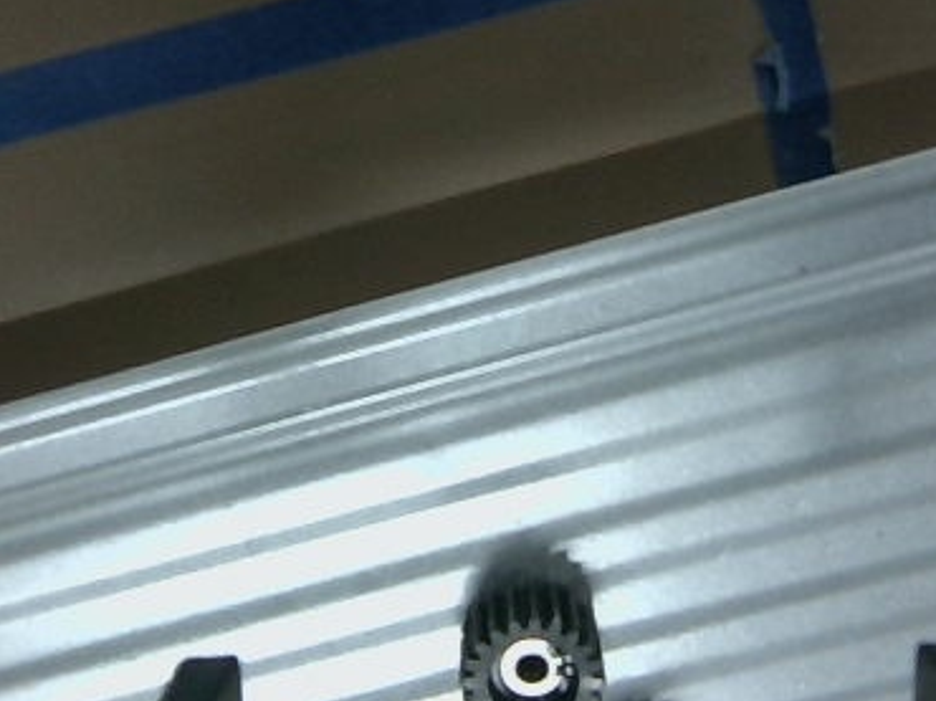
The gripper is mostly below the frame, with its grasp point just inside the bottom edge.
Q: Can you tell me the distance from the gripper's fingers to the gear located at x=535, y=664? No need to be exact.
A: 2 centimeters
